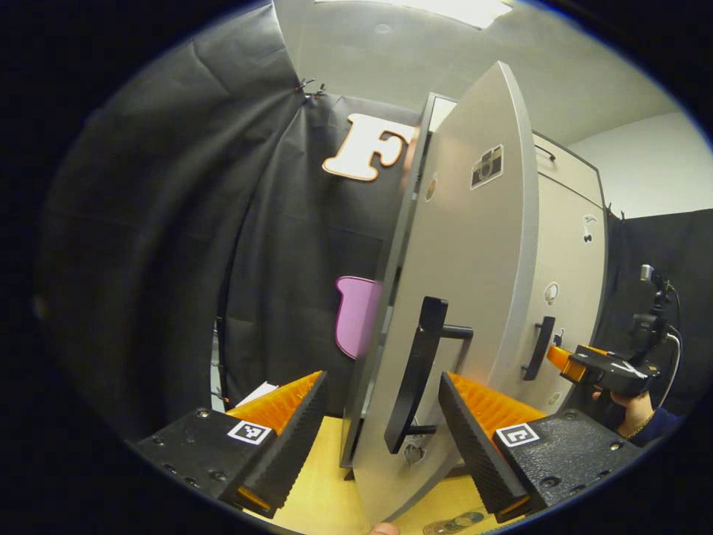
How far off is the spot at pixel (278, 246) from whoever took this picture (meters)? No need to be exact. Around 0.65 m
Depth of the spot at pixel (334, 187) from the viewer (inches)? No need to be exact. Around 26 in
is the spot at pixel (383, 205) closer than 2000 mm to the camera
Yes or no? Yes
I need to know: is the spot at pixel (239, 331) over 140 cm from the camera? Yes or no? No
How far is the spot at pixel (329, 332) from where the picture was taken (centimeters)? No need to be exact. Around 65 cm
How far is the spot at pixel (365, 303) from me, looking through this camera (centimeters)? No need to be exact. Around 64 cm
